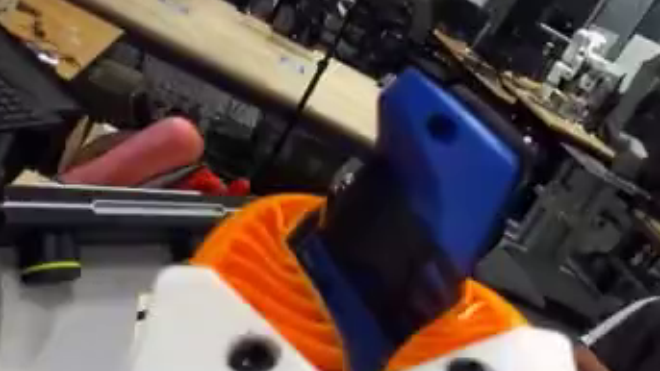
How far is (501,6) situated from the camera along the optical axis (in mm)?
6950

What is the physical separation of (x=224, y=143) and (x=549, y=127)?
84.84 inches

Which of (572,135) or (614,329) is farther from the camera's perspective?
(572,135)

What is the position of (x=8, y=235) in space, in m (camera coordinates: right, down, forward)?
(-0.114, 0.018, 0.251)

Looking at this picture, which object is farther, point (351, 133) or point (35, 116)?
point (351, 133)

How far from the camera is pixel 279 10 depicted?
3.13 meters

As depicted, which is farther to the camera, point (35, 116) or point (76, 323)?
point (35, 116)

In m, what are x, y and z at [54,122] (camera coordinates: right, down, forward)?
(-0.387, -0.090, 0.991)

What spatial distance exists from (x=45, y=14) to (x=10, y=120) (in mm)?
944

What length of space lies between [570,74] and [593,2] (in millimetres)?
2363

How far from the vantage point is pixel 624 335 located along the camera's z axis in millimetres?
1935

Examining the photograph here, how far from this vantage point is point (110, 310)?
0.27 metres

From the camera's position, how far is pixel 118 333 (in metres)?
0.27

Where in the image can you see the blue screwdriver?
(424, 212)

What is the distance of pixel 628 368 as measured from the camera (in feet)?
6.28

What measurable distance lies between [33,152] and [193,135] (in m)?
0.25

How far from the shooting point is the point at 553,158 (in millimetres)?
4285

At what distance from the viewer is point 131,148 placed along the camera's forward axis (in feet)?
3.65
